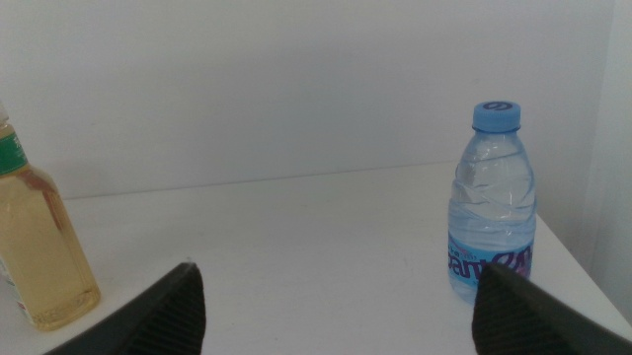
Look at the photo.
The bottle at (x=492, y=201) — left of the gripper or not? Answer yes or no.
No.

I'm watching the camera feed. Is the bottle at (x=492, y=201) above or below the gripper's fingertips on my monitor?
Above.

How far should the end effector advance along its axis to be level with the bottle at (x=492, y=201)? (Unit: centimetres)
About 21.0 centimetres.

